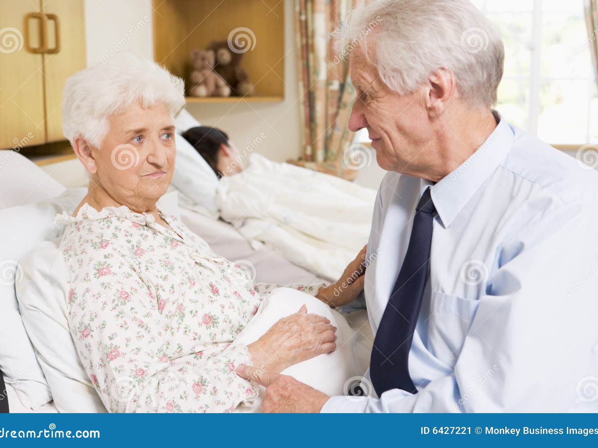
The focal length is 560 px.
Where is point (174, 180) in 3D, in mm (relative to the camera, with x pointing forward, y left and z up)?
(2556, 569, 198)

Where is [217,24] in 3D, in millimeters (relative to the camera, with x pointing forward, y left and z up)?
(4321, 632, 1543)

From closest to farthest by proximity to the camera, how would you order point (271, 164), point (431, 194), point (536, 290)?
point (536, 290), point (431, 194), point (271, 164)

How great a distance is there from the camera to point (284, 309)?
51.4 inches

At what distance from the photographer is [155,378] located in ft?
3.36

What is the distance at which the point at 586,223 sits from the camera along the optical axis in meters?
0.90

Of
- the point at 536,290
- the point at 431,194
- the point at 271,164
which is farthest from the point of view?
the point at 271,164

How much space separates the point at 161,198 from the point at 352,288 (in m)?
0.66

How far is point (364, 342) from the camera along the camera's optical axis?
1379 mm

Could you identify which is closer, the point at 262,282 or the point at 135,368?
the point at 135,368

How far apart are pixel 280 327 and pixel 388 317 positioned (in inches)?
10.2

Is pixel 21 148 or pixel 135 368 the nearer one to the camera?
pixel 135 368

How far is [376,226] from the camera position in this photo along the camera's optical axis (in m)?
1.37

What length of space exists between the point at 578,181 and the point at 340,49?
53cm

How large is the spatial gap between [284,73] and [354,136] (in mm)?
759

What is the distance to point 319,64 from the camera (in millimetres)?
4347

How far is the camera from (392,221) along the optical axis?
1.24 metres

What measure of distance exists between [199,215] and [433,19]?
1593mm

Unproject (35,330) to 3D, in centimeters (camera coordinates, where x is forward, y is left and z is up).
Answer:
(111, 52, -21)

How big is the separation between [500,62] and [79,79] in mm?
878

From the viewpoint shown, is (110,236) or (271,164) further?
(271,164)

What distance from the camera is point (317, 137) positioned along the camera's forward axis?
4469 mm

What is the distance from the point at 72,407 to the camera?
1096 millimetres
